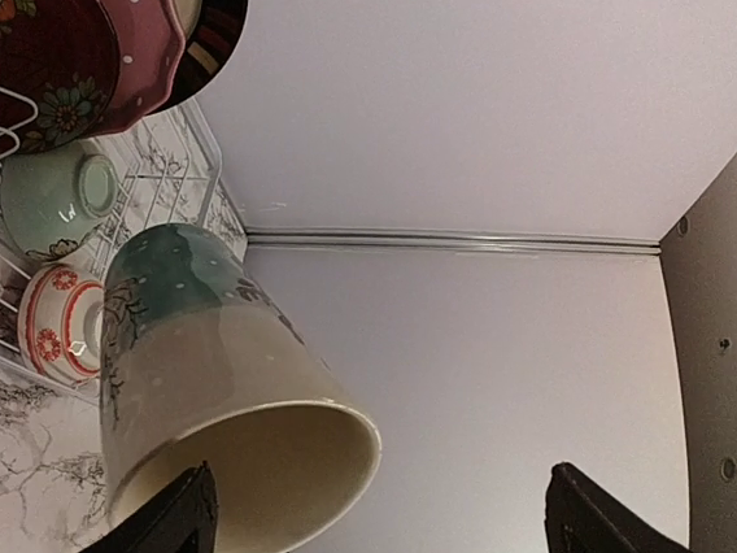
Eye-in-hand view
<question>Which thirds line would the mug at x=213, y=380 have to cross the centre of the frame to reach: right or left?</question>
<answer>right</answer>
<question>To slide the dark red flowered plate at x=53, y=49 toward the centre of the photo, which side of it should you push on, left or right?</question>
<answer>left</answer>
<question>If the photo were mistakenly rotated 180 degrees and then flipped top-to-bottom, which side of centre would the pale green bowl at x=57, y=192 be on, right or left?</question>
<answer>right</answer>
